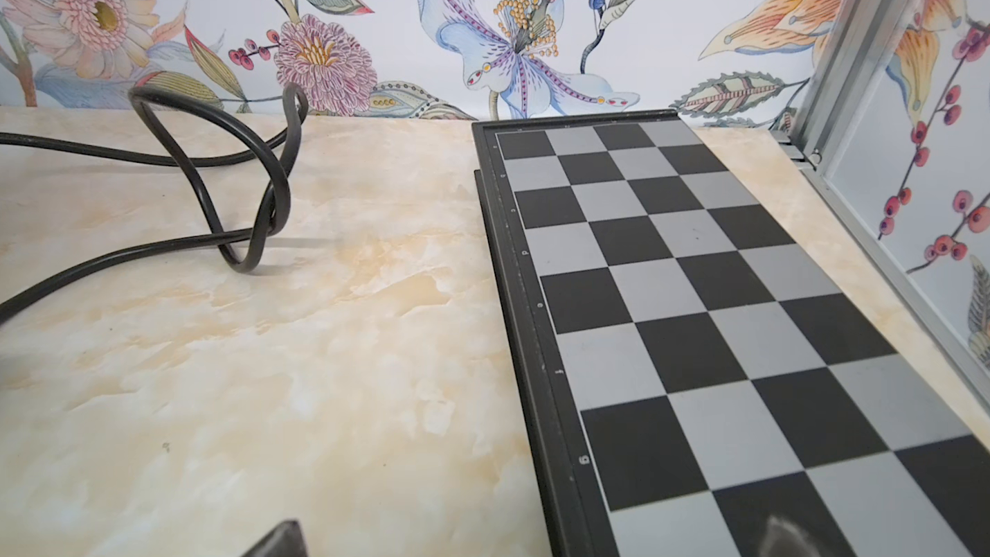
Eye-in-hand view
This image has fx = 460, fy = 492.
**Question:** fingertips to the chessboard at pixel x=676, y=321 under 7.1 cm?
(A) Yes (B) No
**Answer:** (B) No

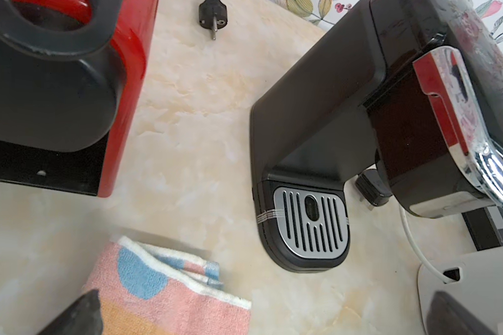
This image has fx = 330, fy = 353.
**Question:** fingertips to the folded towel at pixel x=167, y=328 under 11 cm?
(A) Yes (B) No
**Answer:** (B) No

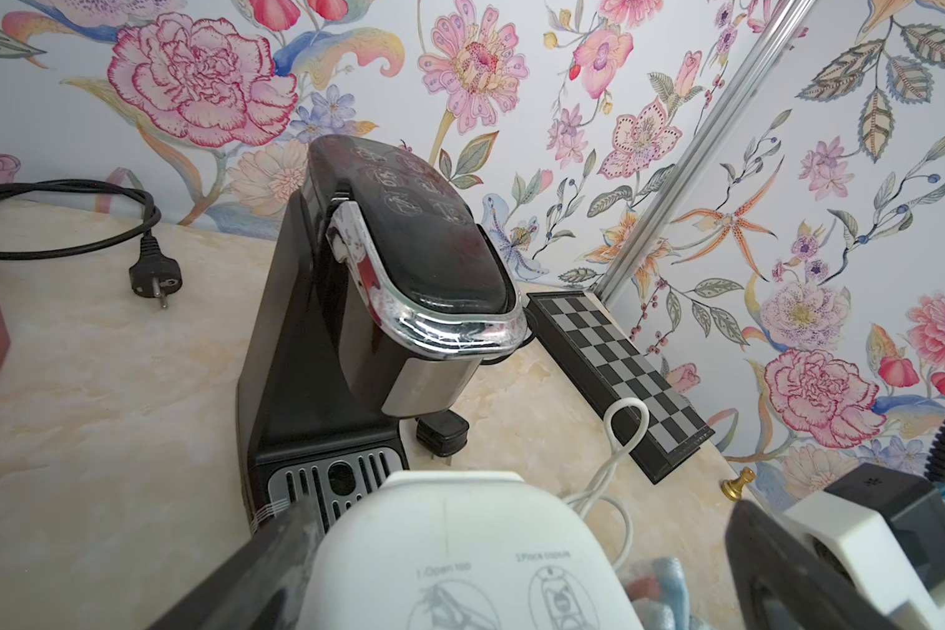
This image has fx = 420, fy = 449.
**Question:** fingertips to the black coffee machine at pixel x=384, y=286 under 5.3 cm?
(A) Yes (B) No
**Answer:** (B) No

